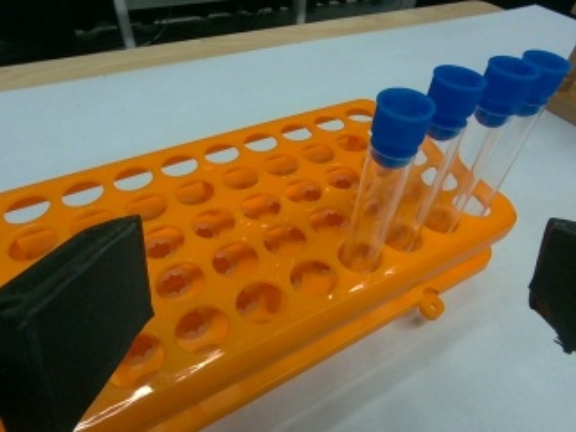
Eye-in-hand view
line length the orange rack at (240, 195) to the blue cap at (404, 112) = 93 mm
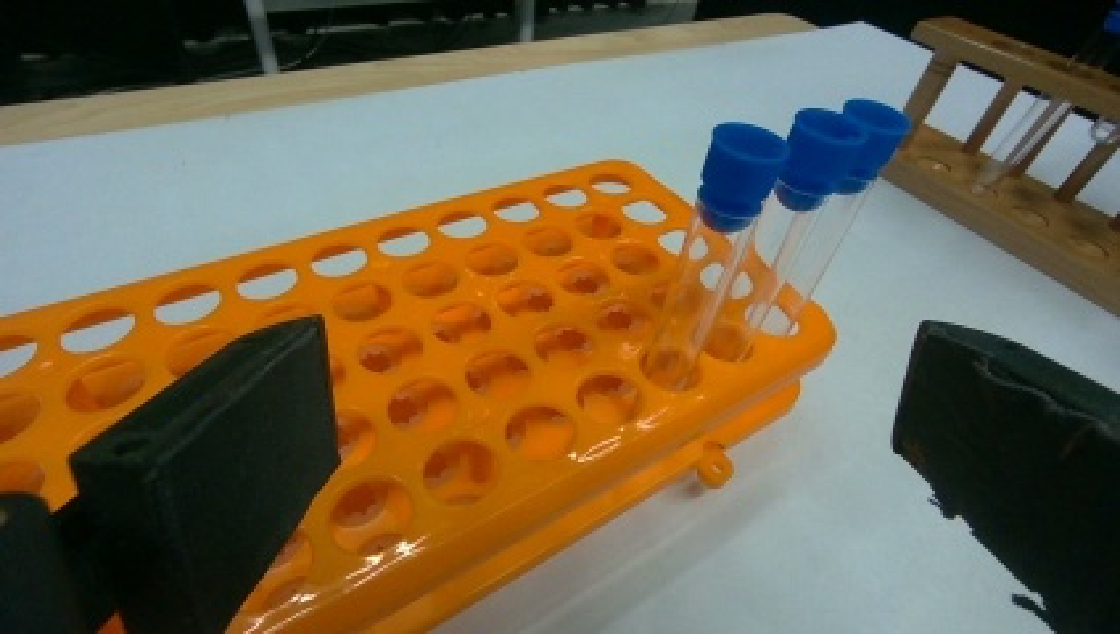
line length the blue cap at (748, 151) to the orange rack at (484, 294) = 93 mm
